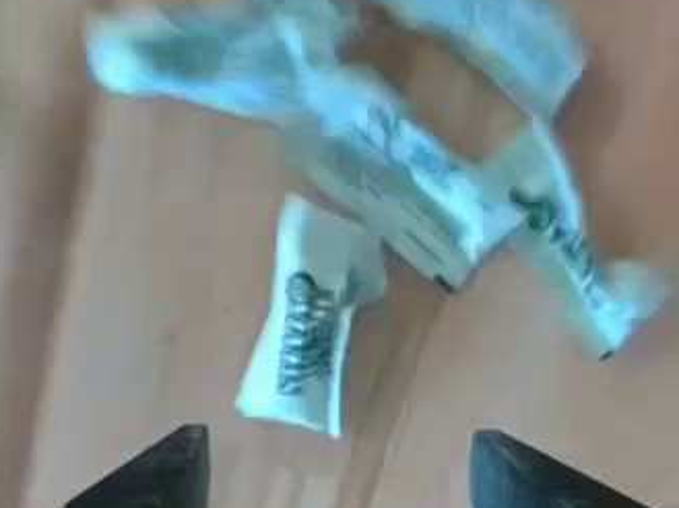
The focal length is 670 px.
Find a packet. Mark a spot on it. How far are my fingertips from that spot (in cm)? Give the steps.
Where the fingertips would meet: at (351, 466), depth ≈ 11.0 cm
Packet: at (329, 248), depth ≈ 17.1 cm
Ahead = object depth − fingertip depth = 17.1 − 11.0 = 6.1 cm
Right of the fingertips ≈ 0.0 cm
Down from the fingertips ≈ -4.5 cm
Distance = √(ahead² + right² + down²) = √(6.1² + 0.0² + (-4.5)²) = 7.6 cm
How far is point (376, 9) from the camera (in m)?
0.162
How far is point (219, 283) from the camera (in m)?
0.181
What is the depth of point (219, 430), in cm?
19.2
